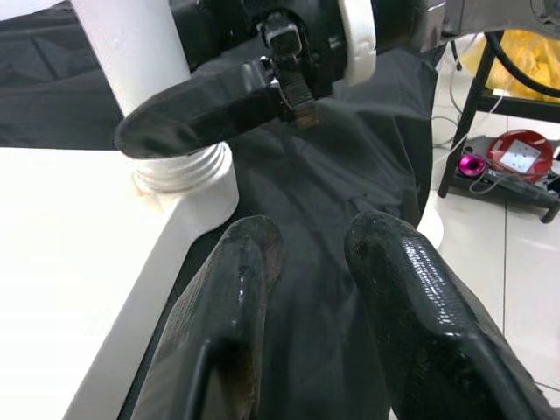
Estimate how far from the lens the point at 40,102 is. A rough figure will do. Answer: Approximately 30 centimetres.
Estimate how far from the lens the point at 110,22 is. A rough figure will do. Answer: Approximately 14 centimetres.
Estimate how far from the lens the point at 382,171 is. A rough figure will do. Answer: Approximately 23 centimetres.
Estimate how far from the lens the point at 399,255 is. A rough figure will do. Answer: Approximately 7 centimetres.
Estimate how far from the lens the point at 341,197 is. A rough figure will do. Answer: Approximately 21 centimetres.
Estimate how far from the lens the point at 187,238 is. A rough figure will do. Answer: Approximately 19 centimetres.
